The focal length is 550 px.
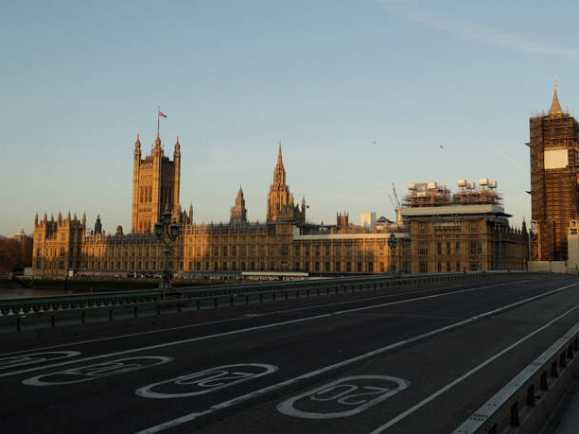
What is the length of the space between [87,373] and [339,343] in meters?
7.65

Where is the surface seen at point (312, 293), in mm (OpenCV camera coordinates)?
(1669, 5510, 39405)

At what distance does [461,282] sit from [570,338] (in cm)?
5296

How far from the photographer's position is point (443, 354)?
15.7 m

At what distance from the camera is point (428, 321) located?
2343cm

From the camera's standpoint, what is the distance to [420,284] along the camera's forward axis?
54.3 m

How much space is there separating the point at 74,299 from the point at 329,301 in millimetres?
16024

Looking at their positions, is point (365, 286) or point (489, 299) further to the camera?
point (365, 286)

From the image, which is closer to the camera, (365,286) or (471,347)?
(471,347)

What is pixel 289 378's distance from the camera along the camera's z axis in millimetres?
12393

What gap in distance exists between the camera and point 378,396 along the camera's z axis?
1085 centimetres

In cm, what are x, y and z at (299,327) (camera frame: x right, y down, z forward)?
(39, 432, 2140)

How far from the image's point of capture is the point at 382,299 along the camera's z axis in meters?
37.3

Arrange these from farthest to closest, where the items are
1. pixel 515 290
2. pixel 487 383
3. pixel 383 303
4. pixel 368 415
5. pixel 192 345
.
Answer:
1. pixel 515 290
2. pixel 383 303
3. pixel 192 345
4. pixel 487 383
5. pixel 368 415

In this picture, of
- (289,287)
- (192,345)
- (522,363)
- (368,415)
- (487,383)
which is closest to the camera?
(368,415)

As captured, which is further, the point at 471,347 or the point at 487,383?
the point at 471,347

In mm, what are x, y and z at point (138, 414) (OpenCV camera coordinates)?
(-2615, 3434, 9611)

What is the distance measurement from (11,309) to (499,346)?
18.6 metres

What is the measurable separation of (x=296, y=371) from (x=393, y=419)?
4118 millimetres

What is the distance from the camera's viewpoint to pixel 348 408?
9.99m

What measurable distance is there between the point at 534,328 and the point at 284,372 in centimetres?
1296

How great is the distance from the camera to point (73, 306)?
2699 cm

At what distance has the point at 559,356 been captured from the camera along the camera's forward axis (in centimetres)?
1109
